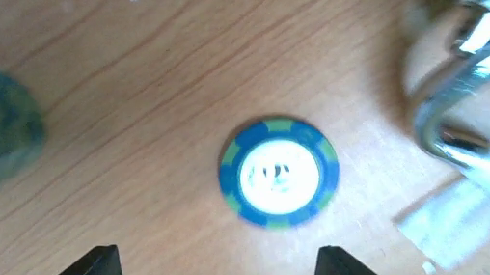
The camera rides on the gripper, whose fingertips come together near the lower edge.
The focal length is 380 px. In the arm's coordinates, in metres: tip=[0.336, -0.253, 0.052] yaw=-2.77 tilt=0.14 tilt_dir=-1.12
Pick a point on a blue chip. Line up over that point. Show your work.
Blue chip: pixel (279, 167)
Spot straight below the gripper: (220, 200)
Gap right in the image ≈ 0.019 m
Gap up in the image ≈ 0.014 m
Image right, in the arm's axes = (cos(yaw), sin(yaw)) = (cos(-2.77), sin(-2.77)) = (-0.932, -0.363)
Image up, in the arm's axes = (-sin(yaw), cos(yaw)) = (0.363, -0.932)
Move = gap right × image right + gap up × image up = 0.019 × (-0.932, -0.363) + 0.014 × (0.363, -0.932) = (-0.013, -0.020) m
Goal = tip + move = (0.336, -0.253) + (-0.013, -0.020) = (0.323, -0.273) m
Distance to move = √((-0.013)² + (-0.020)²) = 0.024 m
Lined up before the move (within 0.02 m)? 0.024 ≥ 0.02, so no
